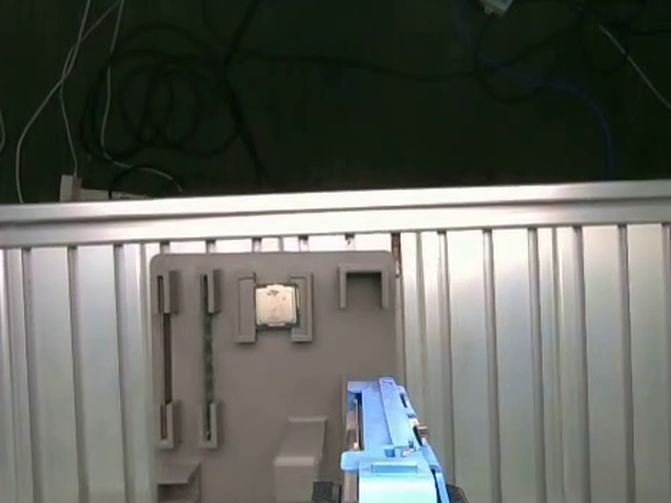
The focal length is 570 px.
- What is the distance between the camera and the small square chip at (276, 306)?
- About 47.0 centimeters.
- What is the distance between the camera and the ribbed metal table at (618, 399)?
- About 48.0 centimeters.
- What is the distance between the camera and the grey fixture tray at (331, 355)?
- About 47.9 centimeters.
- What is the distance between the camera and point (314, 265)?
- About 48.3 centimeters.
- What is the distance between the camera and point (654, 207)?
- About 48.8 centimeters.
